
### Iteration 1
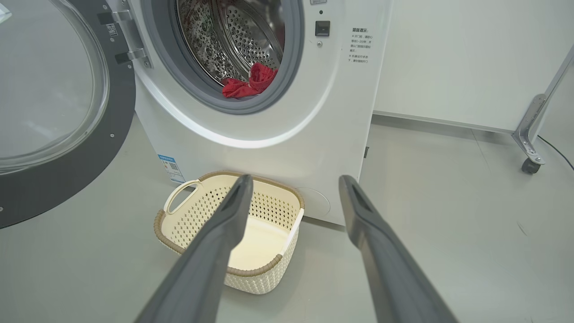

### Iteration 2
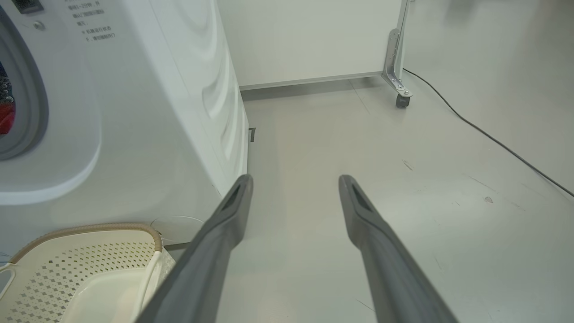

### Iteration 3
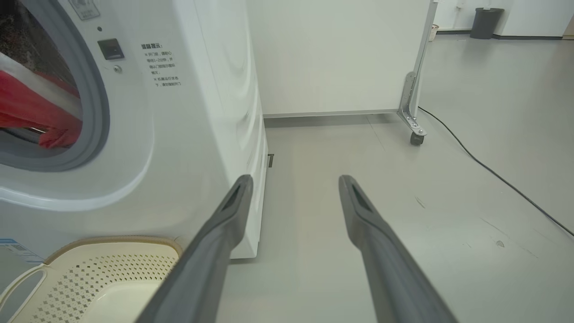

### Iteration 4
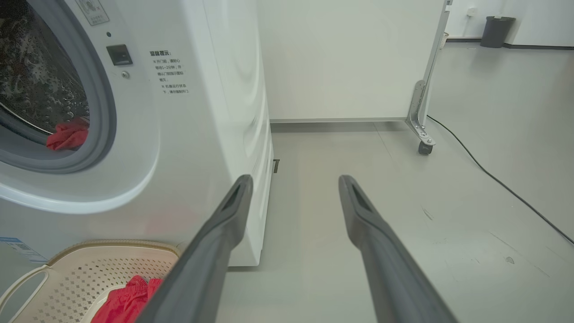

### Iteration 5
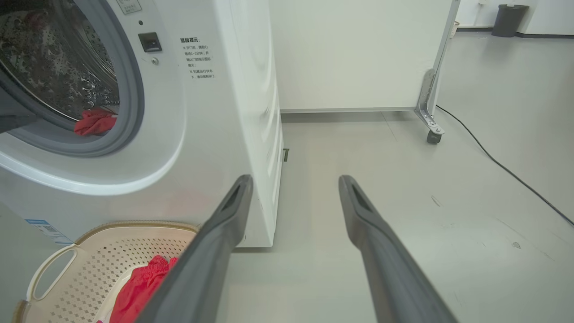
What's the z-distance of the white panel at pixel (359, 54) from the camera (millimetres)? 790 mm
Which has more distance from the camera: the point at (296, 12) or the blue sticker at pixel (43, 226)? the point at (296, 12)
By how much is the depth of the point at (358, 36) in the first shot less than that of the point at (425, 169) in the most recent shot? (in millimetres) 422 mm
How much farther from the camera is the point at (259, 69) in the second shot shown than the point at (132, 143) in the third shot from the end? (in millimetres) 516 mm
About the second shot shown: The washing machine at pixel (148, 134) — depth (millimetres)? 273 mm
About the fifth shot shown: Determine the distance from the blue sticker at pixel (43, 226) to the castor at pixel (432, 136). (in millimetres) 1206 mm
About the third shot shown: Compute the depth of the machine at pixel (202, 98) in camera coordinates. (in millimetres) 262 mm
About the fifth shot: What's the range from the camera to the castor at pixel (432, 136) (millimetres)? 810 mm
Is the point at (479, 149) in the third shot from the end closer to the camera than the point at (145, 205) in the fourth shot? no
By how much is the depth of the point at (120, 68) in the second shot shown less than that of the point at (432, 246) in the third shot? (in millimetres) 302 mm
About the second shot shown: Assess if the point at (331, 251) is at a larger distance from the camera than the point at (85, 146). yes
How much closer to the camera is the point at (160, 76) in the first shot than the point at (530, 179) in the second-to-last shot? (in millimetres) 196 mm
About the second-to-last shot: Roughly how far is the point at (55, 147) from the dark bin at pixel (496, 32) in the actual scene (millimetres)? 3978 mm
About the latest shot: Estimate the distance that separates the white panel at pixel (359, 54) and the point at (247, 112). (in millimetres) 660 mm
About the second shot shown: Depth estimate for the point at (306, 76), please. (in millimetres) 856 mm
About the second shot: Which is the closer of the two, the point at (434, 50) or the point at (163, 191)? the point at (163, 191)
